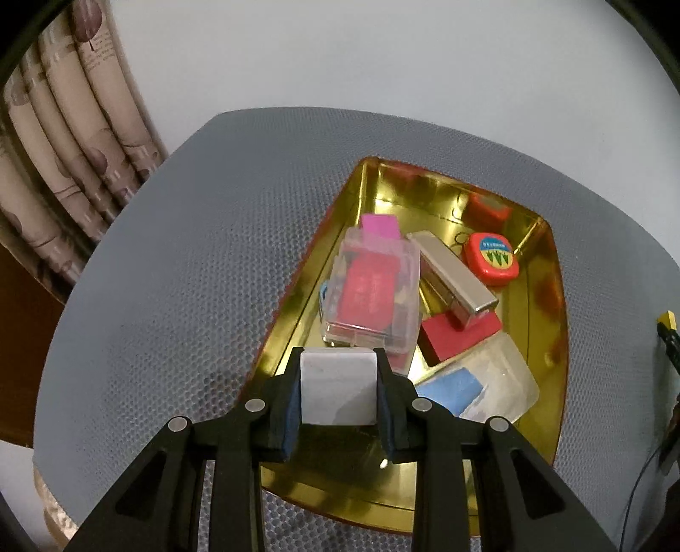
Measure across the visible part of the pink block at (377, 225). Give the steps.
True size ≈ 3.0 cm
Edge pixels: (360, 225), (398, 226)
Apparent size = √((398 − 360)² + (226 − 225)²) = 38 px
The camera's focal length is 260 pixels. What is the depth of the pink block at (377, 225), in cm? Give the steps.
Depth = focal length × true size ÷ apparent size = 260 × 3.0 ÷ 38 = 20.5 cm
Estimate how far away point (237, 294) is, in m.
0.192
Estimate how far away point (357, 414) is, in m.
0.098
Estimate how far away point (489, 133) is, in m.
0.304
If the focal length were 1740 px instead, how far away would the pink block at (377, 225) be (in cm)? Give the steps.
Depth = focal length × true size ÷ apparent size = 1740 × 3.0 ÷ 38 = 137.4 cm
